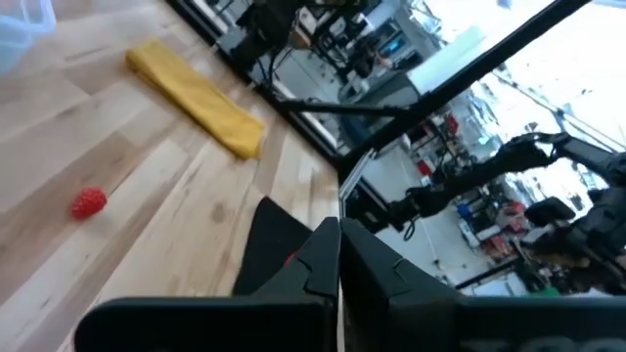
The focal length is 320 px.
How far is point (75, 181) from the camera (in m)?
0.289
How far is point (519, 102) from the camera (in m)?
4.369
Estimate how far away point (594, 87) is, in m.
3.848
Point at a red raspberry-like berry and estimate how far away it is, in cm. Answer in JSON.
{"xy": [90, 201], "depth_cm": 27.0}
